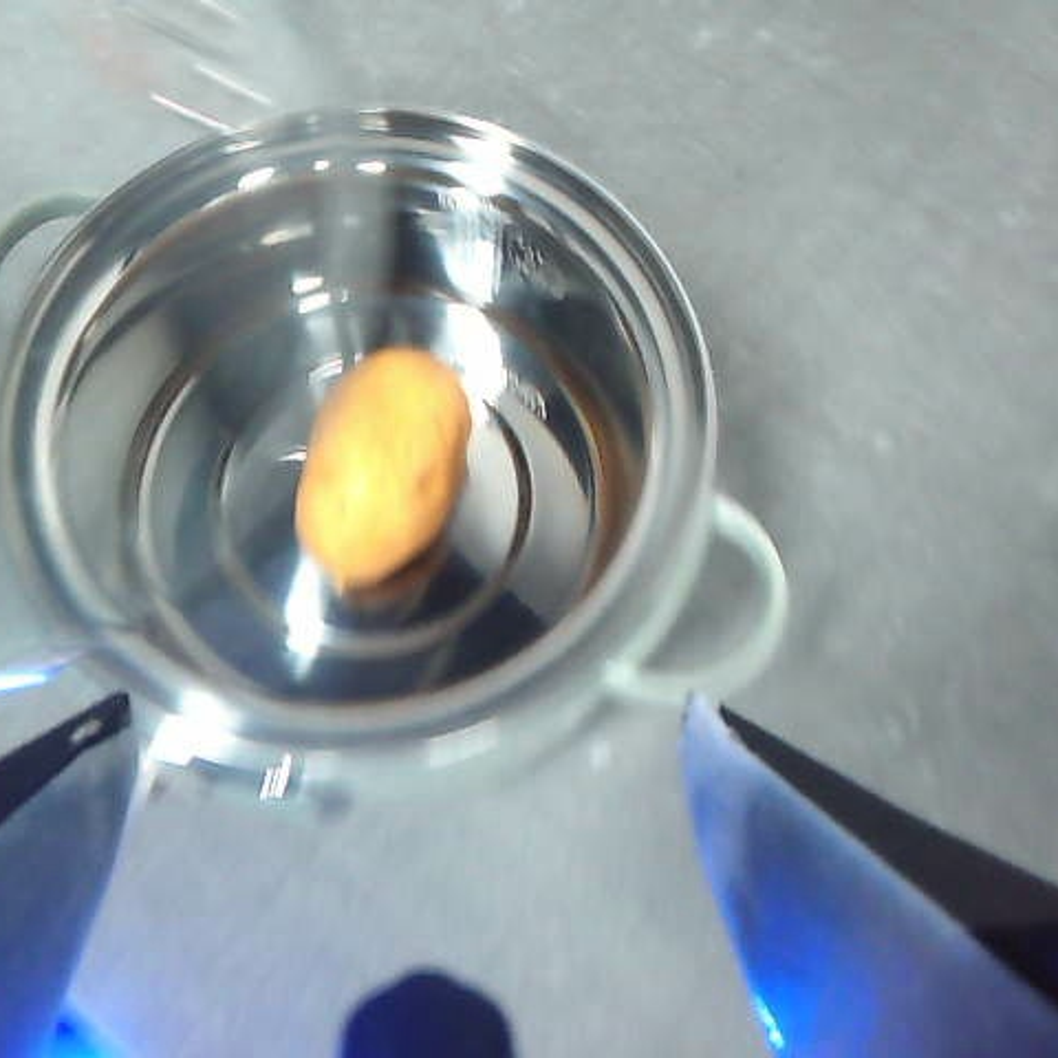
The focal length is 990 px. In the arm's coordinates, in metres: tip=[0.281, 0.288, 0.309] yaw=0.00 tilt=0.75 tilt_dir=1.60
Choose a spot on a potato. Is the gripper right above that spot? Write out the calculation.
Potato: at (380, 470)
Spot straight below the gripper: (420, 856)
Gap right in the image ≈ -0.014 m
Gap up in the image ≈ 0.120 m
Image right, in the arm's axes = (cos(yaw), sin(yaw)) = (cos(0.00), sin(0.00)) = (1.000, 0.000)
Image up, in the arm's axes = (-sin(yaw), cos(yaw)) = (0.000, 1.000)
Move = gap right × image right + gap up × image up = -0.014 × (1.000, 0.000) + 0.120 × (0.000, 1.000) = (-0.014, 0.120) m
New position = tip + move = (0.281, 0.288) + (-0.014, 0.120) = (0.267, 0.408) m
Length of the move = √((-0.014)² + 0.120²) = 0.121 m
Lined up (within 0.02 m)? 0.121 ≥ 0.02, so no
